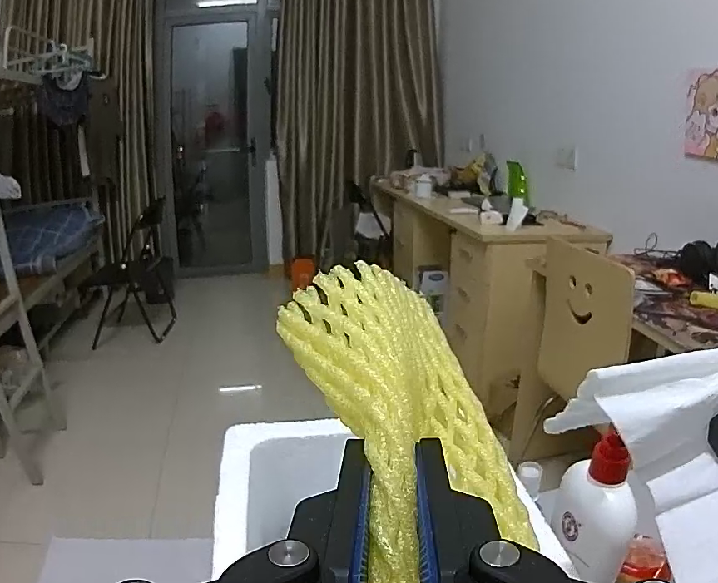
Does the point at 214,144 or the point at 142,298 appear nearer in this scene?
the point at 142,298

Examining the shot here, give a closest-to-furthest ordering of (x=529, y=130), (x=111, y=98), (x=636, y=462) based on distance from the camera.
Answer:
1. (x=636, y=462)
2. (x=529, y=130)
3. (x=111, y=98)

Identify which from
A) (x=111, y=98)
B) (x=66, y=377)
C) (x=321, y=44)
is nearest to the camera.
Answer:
(x=66, y=377)

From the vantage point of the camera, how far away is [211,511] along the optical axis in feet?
4.752

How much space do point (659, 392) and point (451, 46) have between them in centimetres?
365.2

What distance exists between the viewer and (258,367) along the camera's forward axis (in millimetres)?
2402

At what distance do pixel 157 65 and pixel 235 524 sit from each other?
3746 mm

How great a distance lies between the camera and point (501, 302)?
1.801m

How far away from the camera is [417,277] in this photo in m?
2.613

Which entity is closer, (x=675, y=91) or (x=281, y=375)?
(x=675, y=91)

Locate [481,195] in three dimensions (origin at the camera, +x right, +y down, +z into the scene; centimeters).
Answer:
(63.9, -50.8, 261.8)

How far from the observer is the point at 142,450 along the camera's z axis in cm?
172.6

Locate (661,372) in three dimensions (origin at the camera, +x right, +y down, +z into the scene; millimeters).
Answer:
(91, 24, 135)

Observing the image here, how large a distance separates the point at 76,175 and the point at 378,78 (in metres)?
2.243

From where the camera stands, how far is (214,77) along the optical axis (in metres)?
3.421

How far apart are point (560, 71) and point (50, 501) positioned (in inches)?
106.02

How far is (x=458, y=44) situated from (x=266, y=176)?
5.433ft

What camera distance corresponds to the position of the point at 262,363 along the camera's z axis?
96.22 inches

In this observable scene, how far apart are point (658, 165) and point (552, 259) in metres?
0.715

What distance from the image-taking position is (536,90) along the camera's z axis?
2.300 metres

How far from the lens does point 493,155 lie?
285.5 cm

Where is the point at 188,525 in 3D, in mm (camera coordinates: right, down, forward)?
(-526, 697, 1376)

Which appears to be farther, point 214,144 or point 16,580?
point 214,144
